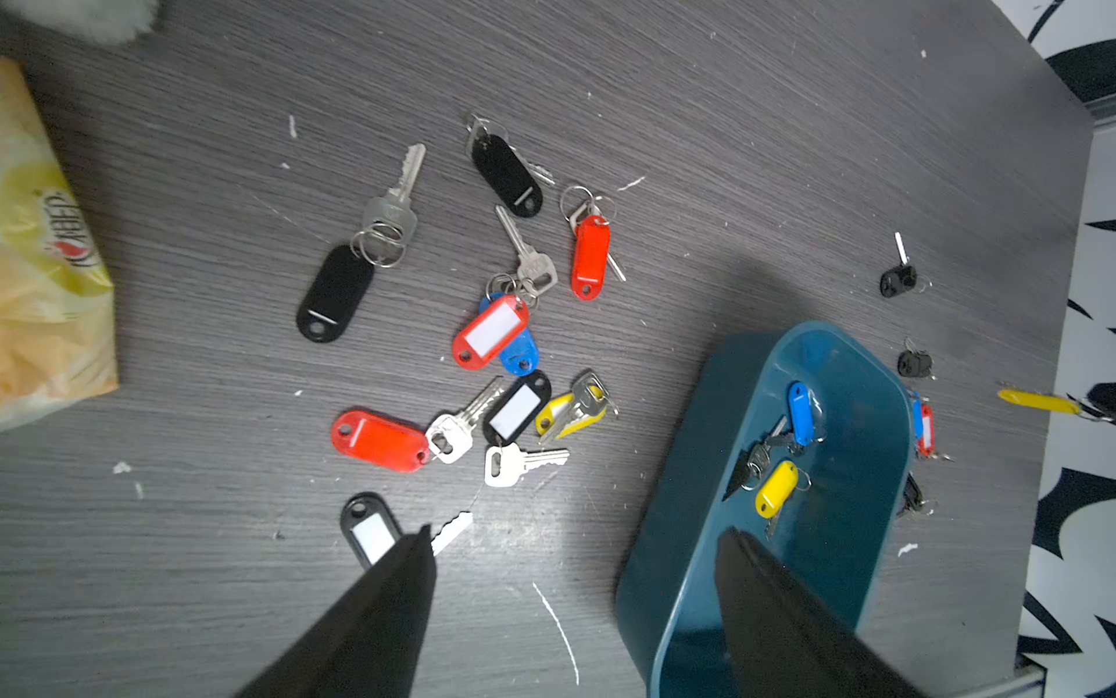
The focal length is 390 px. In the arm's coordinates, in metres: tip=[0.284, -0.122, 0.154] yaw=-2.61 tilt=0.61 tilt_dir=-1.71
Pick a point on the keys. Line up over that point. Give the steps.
Keys: pixel (758, 455)
Spot straight below the gripper: (469, 430)
Error right in the picture ≈ 0.221 m
Error up in the picture ≈ -0.037 m
Picture right, in the arm's axes = (cos(yaw), sin(yaw)) = (cos(-2.61), sin(-2.61)) = (-0.862, -0.507)
Picture up, in the arm's axes = (-sin(yaw), cos(yaw)) = (0.507, -0.862)
Move = error right × picture right + error up × picture up = 0.221 × (-0.862, -0.507) + (-0.037) × (0.507, -0.862) = (-0.209, -0.080) m
New position = tip + move = (0.284, -0.122) + (-0.209, -0.080) = (0.075, -0.202) m
Length of the move = √((-0.209)² + (-0.080)²) = 0.224 m
Lined up to begin with (within 0.02 m)? 0.224 ≥ 0.02, so no
